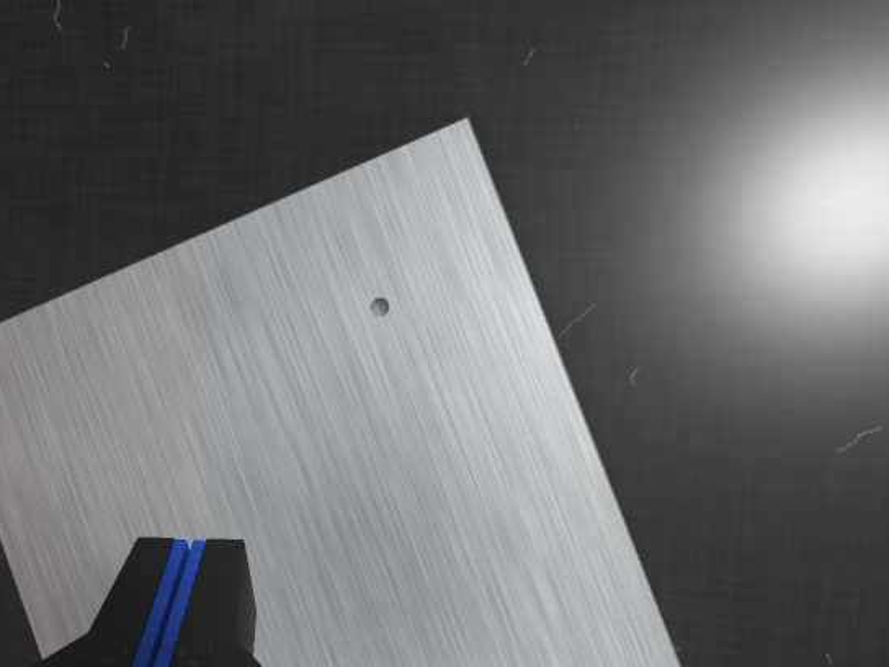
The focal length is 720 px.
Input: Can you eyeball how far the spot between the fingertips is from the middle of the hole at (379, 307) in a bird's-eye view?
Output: ~2.3 inches
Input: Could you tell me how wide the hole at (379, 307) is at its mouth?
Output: ~0.2 inches
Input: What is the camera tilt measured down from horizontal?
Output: ~84°
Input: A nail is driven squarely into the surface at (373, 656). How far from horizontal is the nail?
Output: ~90°
